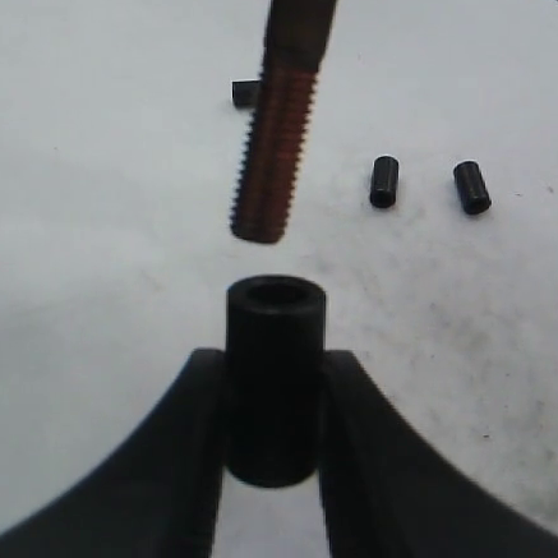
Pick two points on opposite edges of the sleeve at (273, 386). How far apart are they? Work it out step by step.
Real size ≈ 3.7 cm
Edges: (271, 487), (277, 275)
Size in pixels = sqrt((277 - 271)^2 + (487 - 275)^2) = 212 px
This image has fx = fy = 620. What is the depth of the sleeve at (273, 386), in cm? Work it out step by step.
Depth = focal length * real size / size in pixels = 620 * 3.7 / 212 = 10.8 cm
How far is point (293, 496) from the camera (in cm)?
29.9
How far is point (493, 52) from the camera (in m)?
0.54
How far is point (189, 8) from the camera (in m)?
0.56
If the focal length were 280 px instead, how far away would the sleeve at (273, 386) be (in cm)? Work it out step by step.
Depth = focal length * real size / size in pixels = 280 * 3.7 / 212 = 4.9 cm
